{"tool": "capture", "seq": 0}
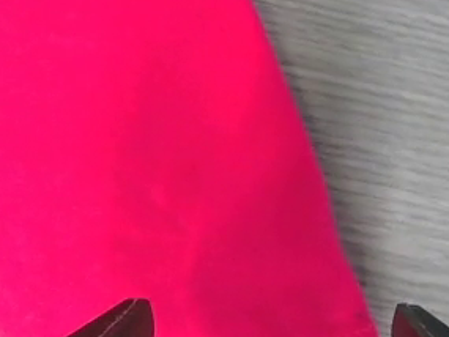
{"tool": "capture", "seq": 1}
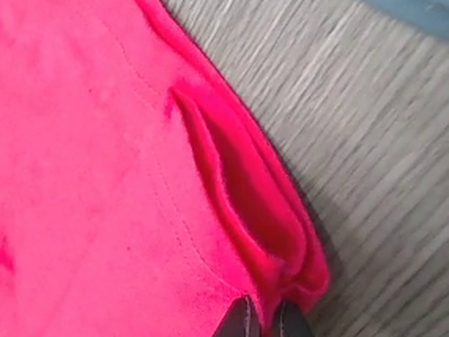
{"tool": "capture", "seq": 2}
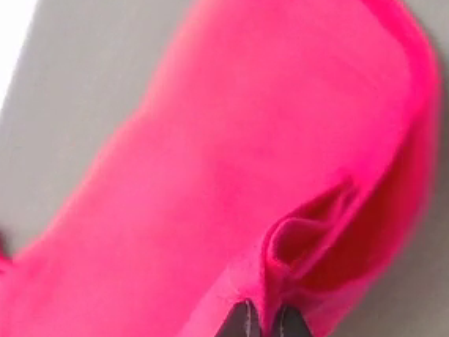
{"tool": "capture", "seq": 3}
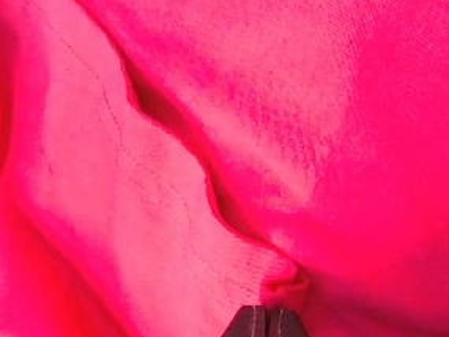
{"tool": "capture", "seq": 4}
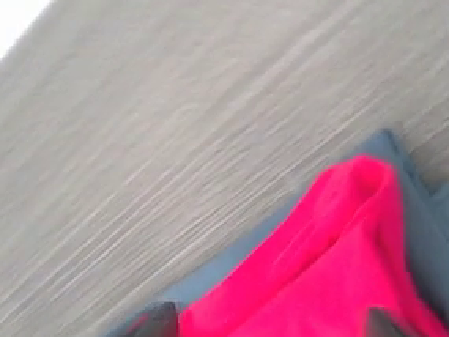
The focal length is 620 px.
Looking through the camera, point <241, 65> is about thirty-five centimetres away.
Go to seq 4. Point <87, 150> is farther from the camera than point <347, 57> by ten centimetres.
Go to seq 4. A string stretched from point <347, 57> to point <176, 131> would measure eleven centimetres.
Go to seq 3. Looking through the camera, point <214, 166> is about sixteen centimetres away.
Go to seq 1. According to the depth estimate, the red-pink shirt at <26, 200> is twenty-six centimetres from the camera.
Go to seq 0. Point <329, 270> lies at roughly seventeen centimetres from the camera.
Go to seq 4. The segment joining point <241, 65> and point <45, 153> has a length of sixteen centimetres.
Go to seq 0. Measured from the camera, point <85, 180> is seventeen centimetres away.
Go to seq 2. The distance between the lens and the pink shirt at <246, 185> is thirty-three centimetres.
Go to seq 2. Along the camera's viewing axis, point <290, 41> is thirty centimetres out.
